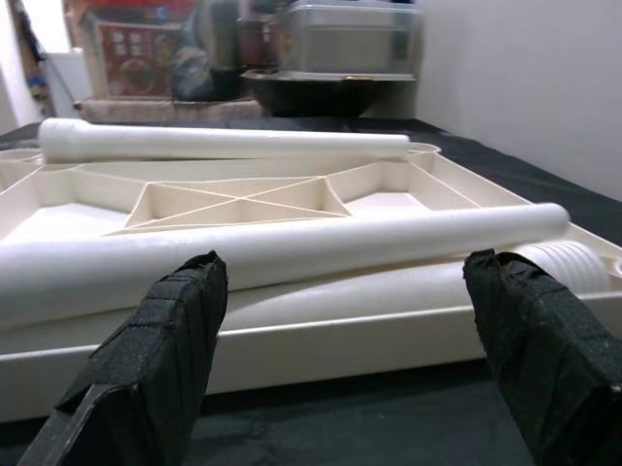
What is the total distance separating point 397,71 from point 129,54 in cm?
73.7

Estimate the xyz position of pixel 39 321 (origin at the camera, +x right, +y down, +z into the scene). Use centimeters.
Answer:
(-11.4, 3.9, 16.6)

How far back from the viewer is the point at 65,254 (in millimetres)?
170

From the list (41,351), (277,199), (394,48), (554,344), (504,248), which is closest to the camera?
(554,344)

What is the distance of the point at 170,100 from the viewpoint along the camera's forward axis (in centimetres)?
114.3

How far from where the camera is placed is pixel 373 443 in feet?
0.547

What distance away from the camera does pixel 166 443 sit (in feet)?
0.221

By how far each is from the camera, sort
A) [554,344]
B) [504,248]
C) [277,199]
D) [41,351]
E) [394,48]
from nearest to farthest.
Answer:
[554,344] < [41,351] < [504,248] < [277,199] < [394,48]

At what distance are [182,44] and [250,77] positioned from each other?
316 millimetres

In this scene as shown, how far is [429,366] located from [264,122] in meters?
0.672

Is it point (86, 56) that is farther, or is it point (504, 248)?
point (86, 56)

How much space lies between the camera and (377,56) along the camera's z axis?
0.878 metres

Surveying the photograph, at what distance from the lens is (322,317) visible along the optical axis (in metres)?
0.185

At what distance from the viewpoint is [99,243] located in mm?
178

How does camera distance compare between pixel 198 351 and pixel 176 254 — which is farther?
pixel 176 254

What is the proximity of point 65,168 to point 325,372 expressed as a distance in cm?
37.4

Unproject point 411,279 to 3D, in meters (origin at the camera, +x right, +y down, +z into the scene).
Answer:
(0.053, 0.026, 0.207)

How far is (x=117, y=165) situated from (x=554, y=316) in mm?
441

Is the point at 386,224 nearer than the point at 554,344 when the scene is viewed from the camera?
No

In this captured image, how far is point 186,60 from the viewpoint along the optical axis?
110.9 centimetres

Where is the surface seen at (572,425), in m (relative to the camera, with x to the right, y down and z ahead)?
(0.043, 0.032, 0.065)

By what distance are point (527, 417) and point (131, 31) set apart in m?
1.259

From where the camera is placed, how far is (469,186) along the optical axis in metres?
0.418
